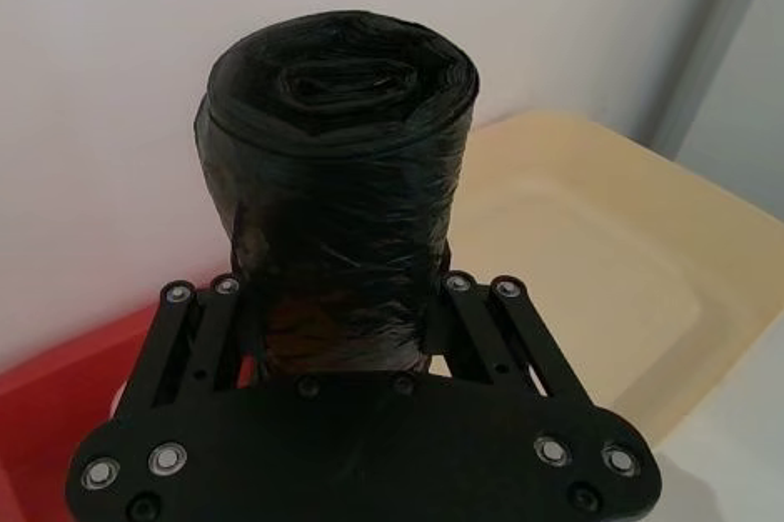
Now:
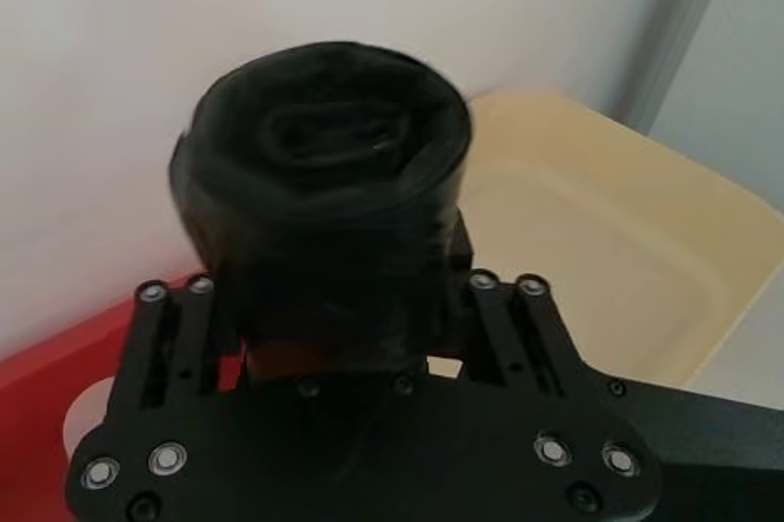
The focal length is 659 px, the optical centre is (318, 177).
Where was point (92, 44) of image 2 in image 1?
[156, 54]
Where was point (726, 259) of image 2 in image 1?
[746, 284]
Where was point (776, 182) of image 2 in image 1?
out of view
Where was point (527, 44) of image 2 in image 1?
[555, 68]
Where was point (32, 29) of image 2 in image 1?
[105, 38]
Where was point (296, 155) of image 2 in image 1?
moved
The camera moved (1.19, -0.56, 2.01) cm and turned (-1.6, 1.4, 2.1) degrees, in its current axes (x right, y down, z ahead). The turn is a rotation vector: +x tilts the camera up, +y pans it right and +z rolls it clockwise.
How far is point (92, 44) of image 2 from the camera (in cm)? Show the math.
Match in image 1: (156, 54)
Lens distortion: small
Without the rotation = (156, 54) rotated by (1.6, -1.4, -2.1) degrees = (133, 40)
Parallax in x = 133 − 92 = 41 px
Pixels from centre = 133 − 318 = -185 px
Depth = (focal length × move right − pixels from centre × move ahead) ÷ parallax = (659 × 1.19 − (-185) × 2.01) ÷ 41 = (784.21 − (-371.85)) ÷ 41 = 1156.06 ÷ 41 = 28.2 cm
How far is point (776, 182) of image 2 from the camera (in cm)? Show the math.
Match in image 1: out of view, so can't triangulate
Depth by eye ≈ 71.2 cm
